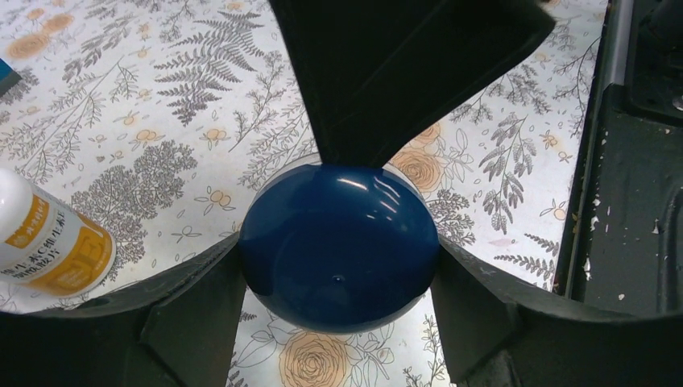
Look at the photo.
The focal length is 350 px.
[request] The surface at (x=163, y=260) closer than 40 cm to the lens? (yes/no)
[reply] Yes.
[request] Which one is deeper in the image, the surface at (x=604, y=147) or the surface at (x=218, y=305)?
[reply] The surface at (x=604, y=147).
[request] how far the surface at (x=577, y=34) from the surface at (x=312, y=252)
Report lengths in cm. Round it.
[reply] About 36 cm.
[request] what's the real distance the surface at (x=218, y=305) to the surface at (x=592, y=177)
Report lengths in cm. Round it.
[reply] About 26 cm.
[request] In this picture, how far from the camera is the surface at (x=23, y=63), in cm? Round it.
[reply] About 34 cm.
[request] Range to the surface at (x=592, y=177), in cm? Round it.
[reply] About 25 cm.
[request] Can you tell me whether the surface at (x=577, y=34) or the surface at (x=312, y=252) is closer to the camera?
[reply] The surface at (x=312, y=252).
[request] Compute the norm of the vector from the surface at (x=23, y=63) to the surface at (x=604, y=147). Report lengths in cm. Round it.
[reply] About 53 cm.
